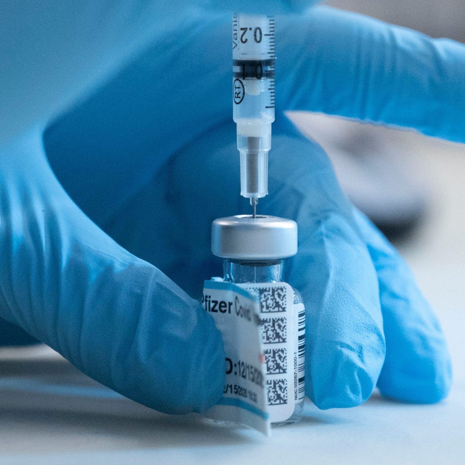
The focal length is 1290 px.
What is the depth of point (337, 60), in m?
0.249
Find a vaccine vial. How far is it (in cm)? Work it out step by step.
Position in the image: (257, 271)
Endpoints: (248, 215), (296, 421)
Apparent size = sqrt((296 - 248)**2 + (421 - 215)**2) = 212 px
Actual size ~ 3.3 cm
Distance from the camera = focal length * actual size / apparent size = 1290 * 3.3 / 212 = 20.1 cm
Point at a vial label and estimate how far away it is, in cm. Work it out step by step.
Position in the image: (239, 355)
Endpoints: (228, 283), (249, 426)
Apparent size = sqrt((249 - 228)**2 + (426 - 283)**2) = 145 px
Actual size ~ 2.2 cm
Distance from the camera = focal length * actual size / apparent size = 1290 * 2.2 / 145 = 19.6 cm
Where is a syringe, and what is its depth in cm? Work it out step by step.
Position in the image: (253, 98)
Endpoints: (253, 15), (254, 214)
Apparent size = sqrt((254 - 253)**2 + (214 - 15)**2) = 199 px
Actual size ~ 3.3 cm
Distance from the camera = focal length * actual size / apparent size = 1290 * 3.3 / 199 = 21.4 cm
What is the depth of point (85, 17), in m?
0.194
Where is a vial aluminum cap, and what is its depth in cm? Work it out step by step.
Position in the image: (253, 237)
Endpoints: (213, 237), (295, 238)
Apparent size = sqrt((295 - 213)**2 + (238 - 237)**2) = 82 px
Actual size ~ 1.3 cm
Distance from the camera = focal length * actual size / apparent size = 1290 * 1.3 / 82 = 20.5 cm
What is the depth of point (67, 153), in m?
0.257
